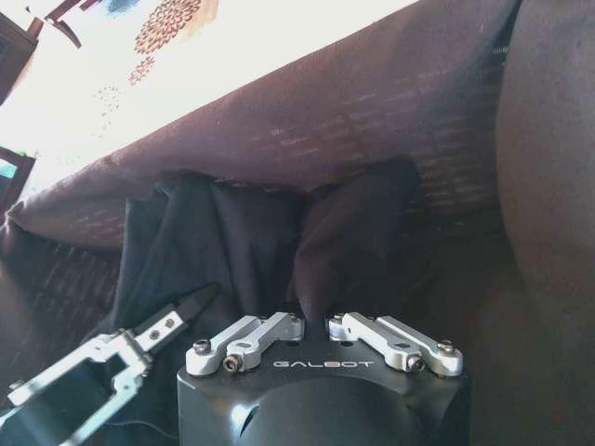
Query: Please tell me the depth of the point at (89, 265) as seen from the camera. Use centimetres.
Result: 34.2 centimetres
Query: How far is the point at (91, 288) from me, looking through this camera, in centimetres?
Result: 34.2 centimetres
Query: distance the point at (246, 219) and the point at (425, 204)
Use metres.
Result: 0.130 metres
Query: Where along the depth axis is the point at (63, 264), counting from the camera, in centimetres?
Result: 33.0 centimetres
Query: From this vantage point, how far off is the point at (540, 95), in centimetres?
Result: 14.7 centimetres
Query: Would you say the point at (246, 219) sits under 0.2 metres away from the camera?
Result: no
